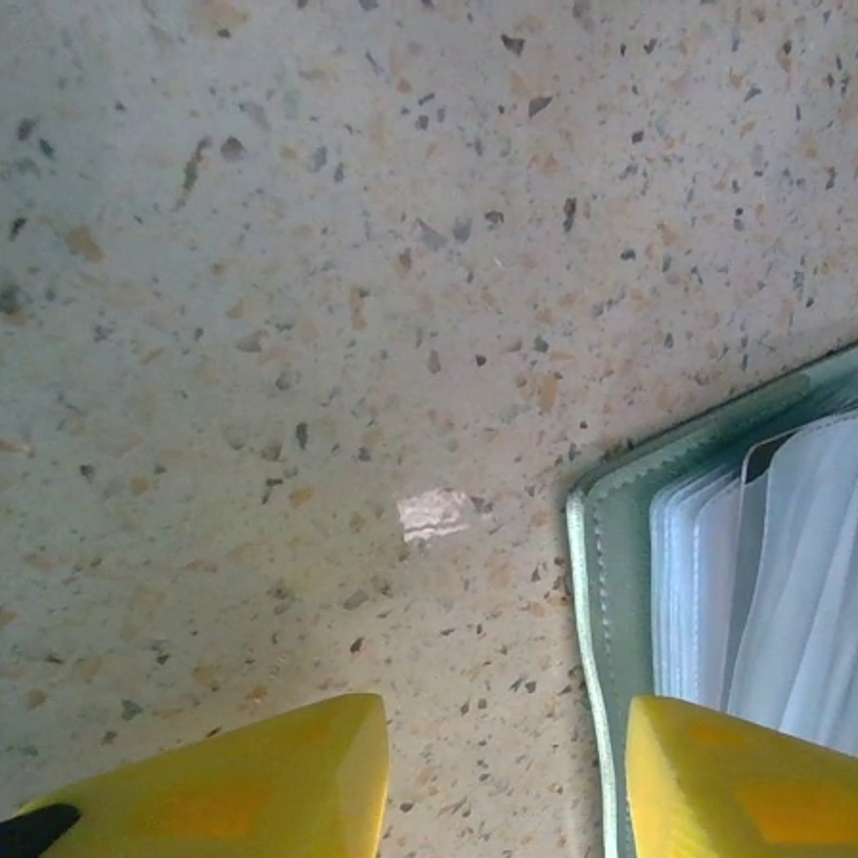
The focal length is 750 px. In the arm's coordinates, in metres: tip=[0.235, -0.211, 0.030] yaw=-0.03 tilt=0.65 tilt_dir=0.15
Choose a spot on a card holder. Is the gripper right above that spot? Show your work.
Card holder: at (588, 575)
Going straight down, the gripper lands at: (420, 651)
Error right in the image ≈ 0.028 m
Error up in the image ≈ 0.006 m
Image right, in the arm's axes = (cos(yaw), sin(yaw)) = (cos(-0.03), sin(-0.03)) = (1.000, -0.030)
Image up, in the arm's axes = (-sin(yaw), cos(yaw)) = (0.030, 1.000)
Move = error right * image right + error up * image up = 0.028 * (1.000, -0.030) + 0.006 * (0.030, 1.000) = (0.028, 0.005) m
Target = tip + move = (0.235, -0.211) + (0.028, 0.005) = (0.263, -0.206) m
Distance to move = sqrt(0.028^2 + 0.005^2) = 0.028 m
Lined up (within 0.02 m)? 0.028 >= 0.02, so no
